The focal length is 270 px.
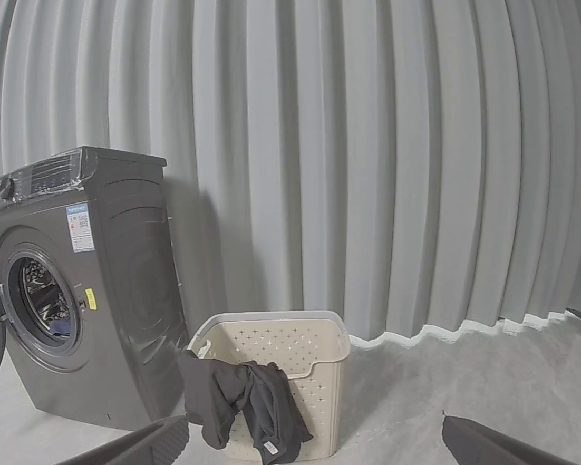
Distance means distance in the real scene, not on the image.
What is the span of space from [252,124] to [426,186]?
73.7cm

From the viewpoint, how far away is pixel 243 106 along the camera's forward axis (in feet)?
3.542

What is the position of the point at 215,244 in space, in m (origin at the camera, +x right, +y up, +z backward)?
(-0.303, -0.045, -1.103)

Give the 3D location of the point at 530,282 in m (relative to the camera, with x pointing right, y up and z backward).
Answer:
(1.212, -0.207, -1.072)

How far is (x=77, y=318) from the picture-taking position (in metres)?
0.606

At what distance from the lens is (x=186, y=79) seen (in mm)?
1049

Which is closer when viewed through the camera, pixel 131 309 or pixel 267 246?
pixel 131 309

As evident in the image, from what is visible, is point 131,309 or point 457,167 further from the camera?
point 457,167

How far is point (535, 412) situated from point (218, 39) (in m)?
1.779

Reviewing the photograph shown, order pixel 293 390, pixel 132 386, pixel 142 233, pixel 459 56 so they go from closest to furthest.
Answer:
1. pixel 293 390
2. pixel 132 386
3. pixel 142 233
4. pixel 459 56

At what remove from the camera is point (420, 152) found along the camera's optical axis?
102.7 cm

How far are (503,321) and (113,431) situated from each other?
181.7 centimetres

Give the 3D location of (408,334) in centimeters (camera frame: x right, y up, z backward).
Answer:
(54.5, -46.0, -113.3)

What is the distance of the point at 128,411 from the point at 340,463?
64.0cm

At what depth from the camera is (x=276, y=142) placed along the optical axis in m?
1.035

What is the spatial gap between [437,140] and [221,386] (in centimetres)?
115.3

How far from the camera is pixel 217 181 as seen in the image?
105.4 cm

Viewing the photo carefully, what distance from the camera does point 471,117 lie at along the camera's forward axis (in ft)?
3.211

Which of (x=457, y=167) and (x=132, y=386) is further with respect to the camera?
(x=457, y=167)

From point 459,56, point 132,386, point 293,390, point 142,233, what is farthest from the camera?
point 459,56

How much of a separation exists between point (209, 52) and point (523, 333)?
1949 mm

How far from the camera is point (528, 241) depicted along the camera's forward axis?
3.438 ft

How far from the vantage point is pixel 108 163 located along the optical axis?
0.621 meters
